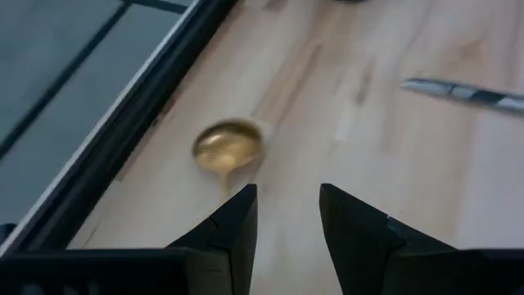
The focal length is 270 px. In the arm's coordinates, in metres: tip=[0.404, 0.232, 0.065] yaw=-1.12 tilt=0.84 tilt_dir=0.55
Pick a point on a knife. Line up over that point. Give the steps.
Knife: at (463, 93)
Spot straight below the gripper: (292, 228)
Error right in the picture ≈ 0.128 m
Error up in the picture ≈ 0.092 m
Picture right, in the arm's axes = (cos(yaw), sin(yaw)) = (cos(-1.12), sin(-1.12)) = (0.436, -0.900)
Picture up, in the arm's axes = (-sin(yaw), cos(yaw)) = (0.900, 0.436)
Move = error right · picture right + error up · picture up = 0.128 · (0.436, -0.900) + 0.092 · (0.900, 0.436) = (0.139, -0.075) m
Target = tip + move = (0.404, 0.232) + (0.139, -0.075) = (0.543, 0.157) m
Length of the move = √(0.139² + (-0.075)²) = 0.158 m
Lined up already (within 0.02 m)? 0.158 ≥ 0.02, so no
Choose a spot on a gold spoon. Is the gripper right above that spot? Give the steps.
Gold spoon: at (228, 143)
Spot straight below the gripper: (292, 228)
Error right in the picture ≈ -0.041 m
Error up in the picture ≈ 0.055 m
Picture right, in the arm's axes = (cos(yaw), sin(yaw)) = (cos(-1.12), sin(-1.12)) = (0.436, -0.900)
Picture up, in the arm's axes = (-sin(yaw), cos(yaw)) = (0.900, 0.436)
Move = error right · picture right + error up · picture up = -0.041 · (0.436, -0.900) + 0.055 · (0.900, 0.436) = (0.032, 0.061) m
Target = tip + move = (0.404, 0.232) + (0.032, 0.061) = (0.436, 0.293) m
Length of the move = √(0.032² + 0.061²) = 0.069 m
Lined up (within 0.02 m)? 0.069 ≥ 0.02, so no
